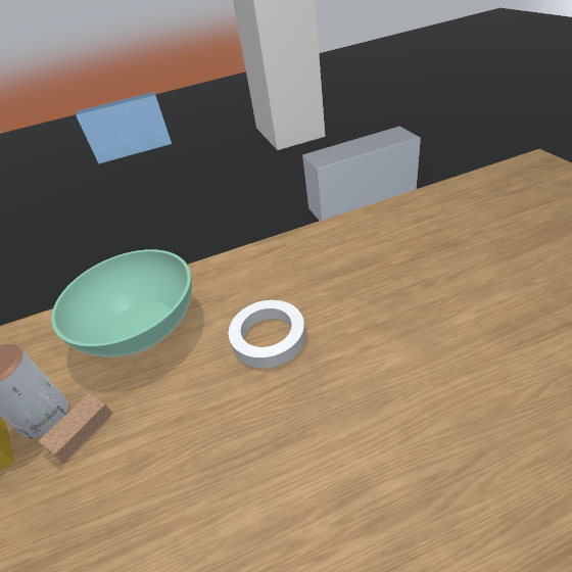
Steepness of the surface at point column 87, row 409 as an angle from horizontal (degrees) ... 0
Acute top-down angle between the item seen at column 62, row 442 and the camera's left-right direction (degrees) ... 57
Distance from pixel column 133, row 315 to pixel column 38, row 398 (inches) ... 8
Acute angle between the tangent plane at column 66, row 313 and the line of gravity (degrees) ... 18
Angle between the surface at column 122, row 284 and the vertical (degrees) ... 38
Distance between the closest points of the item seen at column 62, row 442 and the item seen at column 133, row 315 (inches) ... 2
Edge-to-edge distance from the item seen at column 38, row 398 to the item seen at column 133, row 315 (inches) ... 2
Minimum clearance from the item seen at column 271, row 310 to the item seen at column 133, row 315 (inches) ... 3
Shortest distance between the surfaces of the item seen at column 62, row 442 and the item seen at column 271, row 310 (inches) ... 7
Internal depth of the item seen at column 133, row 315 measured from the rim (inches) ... 3
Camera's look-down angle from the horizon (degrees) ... 42
